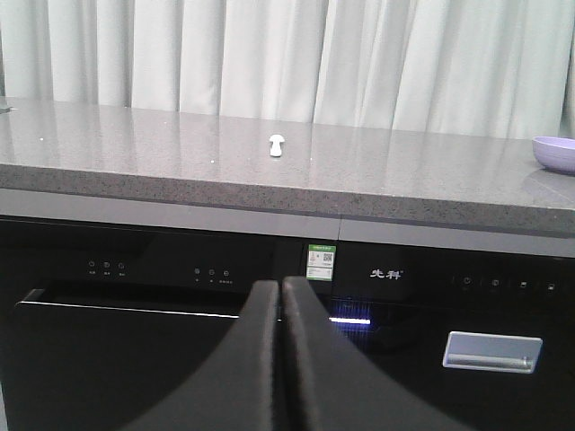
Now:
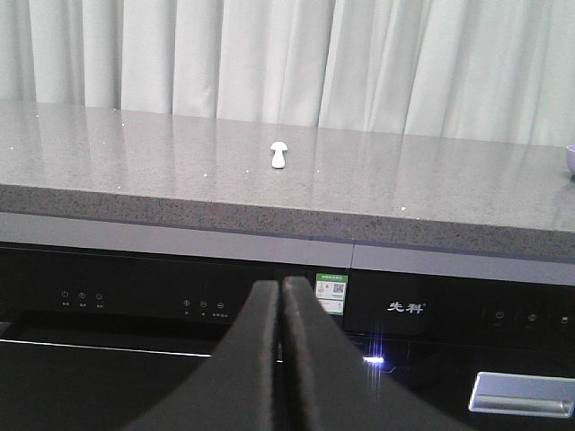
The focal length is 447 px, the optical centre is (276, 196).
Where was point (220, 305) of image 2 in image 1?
[226, 273]
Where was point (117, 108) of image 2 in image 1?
[128, 106]
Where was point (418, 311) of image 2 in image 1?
[396, 277]
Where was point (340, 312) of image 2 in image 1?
[329, 278]
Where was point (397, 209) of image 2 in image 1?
[378, 188]
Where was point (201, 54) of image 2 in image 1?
[206, 57]
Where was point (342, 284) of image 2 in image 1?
[331, 253]
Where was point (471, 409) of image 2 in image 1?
[444, 365]
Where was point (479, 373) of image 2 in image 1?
[450, 333]
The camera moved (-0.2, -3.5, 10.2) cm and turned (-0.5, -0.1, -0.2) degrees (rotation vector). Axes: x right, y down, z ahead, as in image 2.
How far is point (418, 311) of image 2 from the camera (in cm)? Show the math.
Match in image 1: (396, 277)
Lens distortion: small
Corrected for the turn = (396, 277) rotated by (0.5, 0.1, 0.2) degrees = (396, 273)
Shift in y = 273 − 311 = -38 px
Pixels from centre = 273 − 196 = 77 px
Depth = (focal length × move down − pixels from centre × move ahead) ÷ shift = (447 × (-3.5) − 77 × 10.2) ÷ (-38) = (-1564.5 − 785.4) ÷ (-38) = -2349.9 ÷ (-38) = 61.8 cm
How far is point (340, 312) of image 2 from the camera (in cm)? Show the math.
Match in image 1: (329, 278)
Lens distortion: small
Corrected for the turn = (329, 278) rotated by (0.5, 0.1, 0.2) degrees = (329, 274)
Shift in y = 274 − 312 = -38 px
Pixels from centre = 274 − 196 = 78 px
Depth = (focal length × move down − pixels from centre × move ahead) ÷ shift = (447 × (-3.5) − 78 × 10.2) ÷ (-38) = (-1564.5 − 795.6) ÷ (-38) = -2360.1 ÷ (-38) = 62.1 cm
